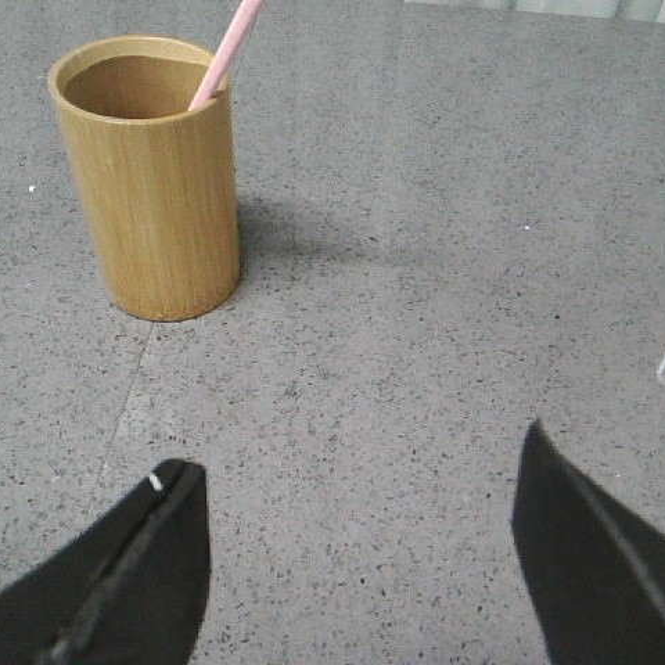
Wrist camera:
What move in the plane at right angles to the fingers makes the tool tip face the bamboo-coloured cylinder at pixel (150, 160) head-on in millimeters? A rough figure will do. 93 mm left; 28 mm up
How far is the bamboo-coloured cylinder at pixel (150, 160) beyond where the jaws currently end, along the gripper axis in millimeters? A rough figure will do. about 217 mm
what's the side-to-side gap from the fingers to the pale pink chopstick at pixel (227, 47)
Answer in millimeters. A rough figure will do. 55 mm left
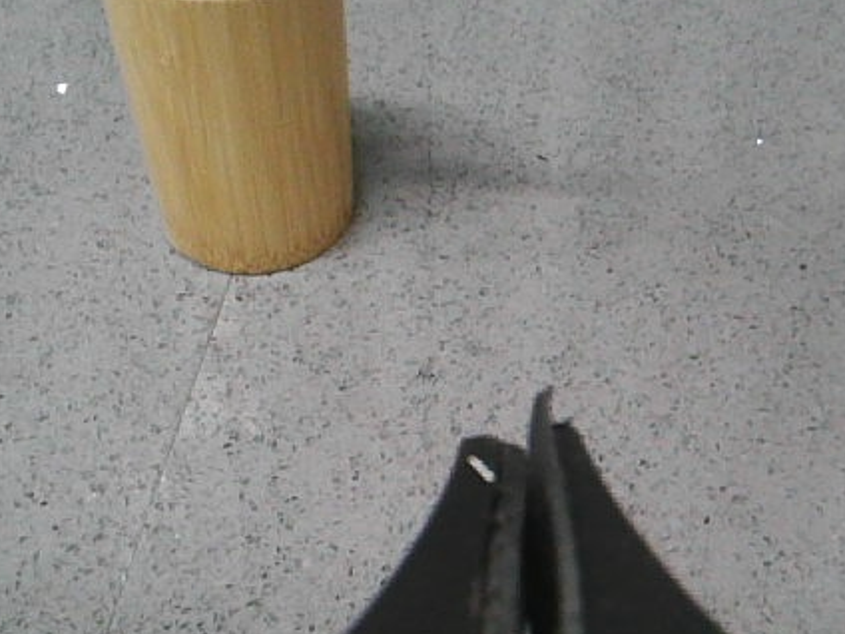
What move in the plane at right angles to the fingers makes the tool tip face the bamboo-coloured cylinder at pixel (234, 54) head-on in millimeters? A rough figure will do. 93 mm left; 15 mm up
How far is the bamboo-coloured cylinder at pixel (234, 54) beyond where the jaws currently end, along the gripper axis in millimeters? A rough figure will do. about 223 mm
